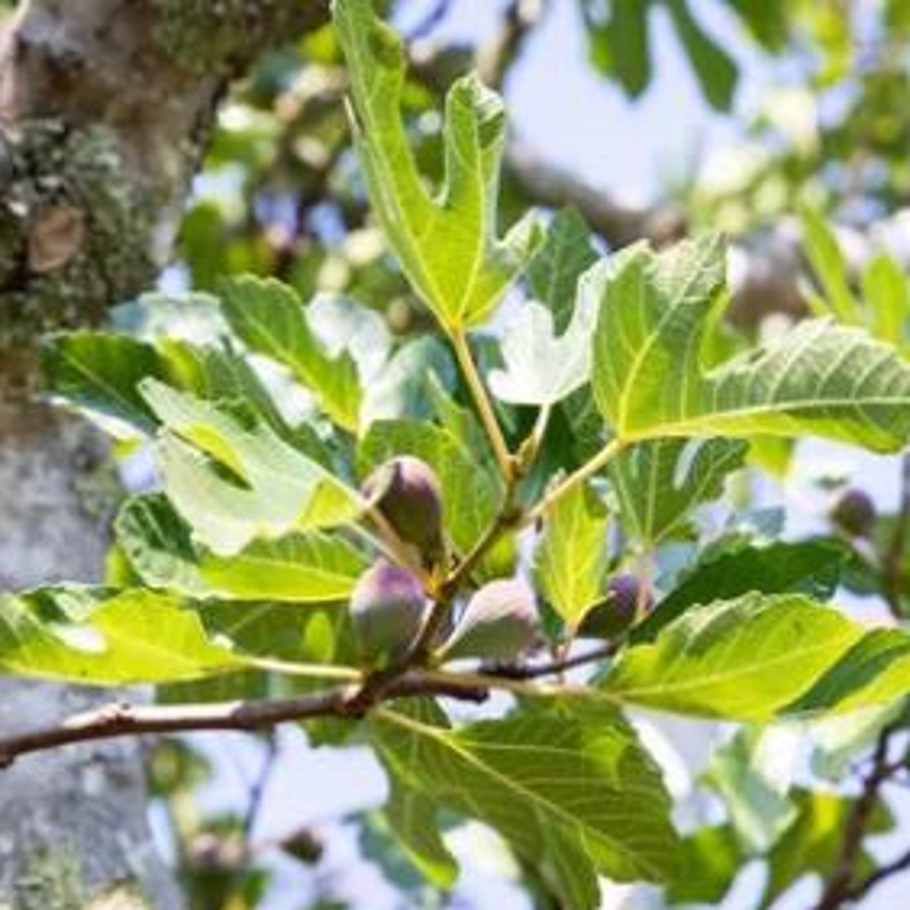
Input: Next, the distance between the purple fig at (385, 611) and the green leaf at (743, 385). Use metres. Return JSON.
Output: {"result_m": 0.17}
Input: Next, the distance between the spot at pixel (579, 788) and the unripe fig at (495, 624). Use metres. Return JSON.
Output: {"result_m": 0.13}
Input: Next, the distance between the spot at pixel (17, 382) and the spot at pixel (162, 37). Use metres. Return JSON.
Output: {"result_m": 0.21}
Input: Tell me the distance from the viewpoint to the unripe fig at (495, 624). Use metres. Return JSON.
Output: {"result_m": 1.20}
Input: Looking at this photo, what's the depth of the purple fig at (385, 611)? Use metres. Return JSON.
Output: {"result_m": 1.18}
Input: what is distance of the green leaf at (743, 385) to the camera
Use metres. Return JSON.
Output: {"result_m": 1.19}
